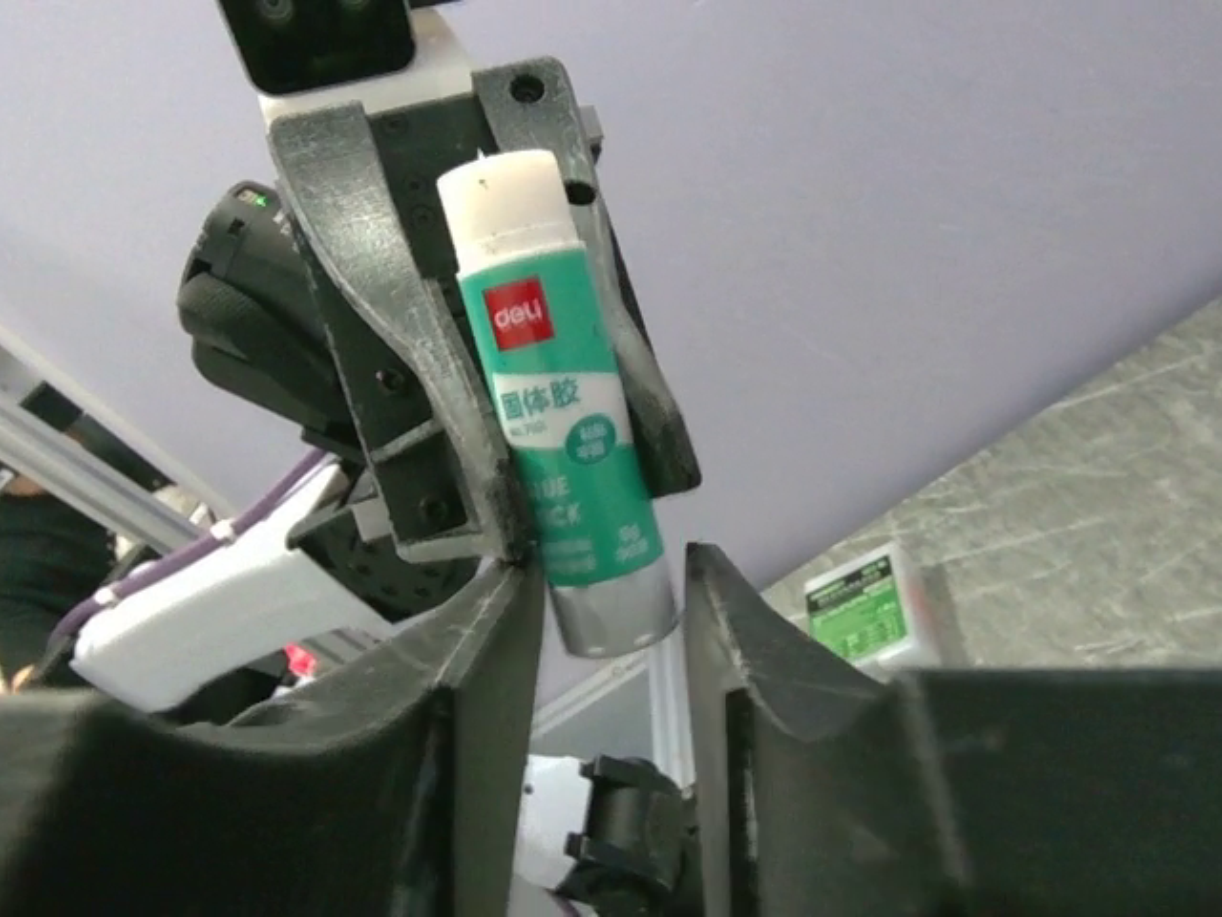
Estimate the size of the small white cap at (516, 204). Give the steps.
Real span: about 1.8 cm
Edges: (447, 223), (565, 191)
Span in pixels = sqrt((565 - 447)^2 + (223 - 191)^2) = 122 px
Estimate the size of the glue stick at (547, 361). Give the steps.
Real span: about 7.4 cm
Edges: (494, 157), (624, 652)
Span in pixels = sqrt((624 - 494)^2 + (652 - 157)^2) = 512 px
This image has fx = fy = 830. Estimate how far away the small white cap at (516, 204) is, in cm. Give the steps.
Distance from the camera = focal length * real span / span in pixels = 830 * 1.8 / 122 = 12.2 cm
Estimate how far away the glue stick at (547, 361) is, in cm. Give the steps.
Distance from the camera = focal length * real span / span in pixels = 830 * 7.4 / 512 = 12.0 cm
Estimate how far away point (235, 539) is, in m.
0.378
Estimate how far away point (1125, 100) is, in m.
0.580
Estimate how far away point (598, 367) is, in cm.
12.0
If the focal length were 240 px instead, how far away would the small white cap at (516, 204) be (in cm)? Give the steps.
Distance from the camera = focal length * real span / span in pixels = 240 * 1.8 / 122 = 3.5 cm
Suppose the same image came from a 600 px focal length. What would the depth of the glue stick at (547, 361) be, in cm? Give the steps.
Distance from the camera = focal length * real span / span in pixels = 600 * 7.4 / 512 = 8.7 cm
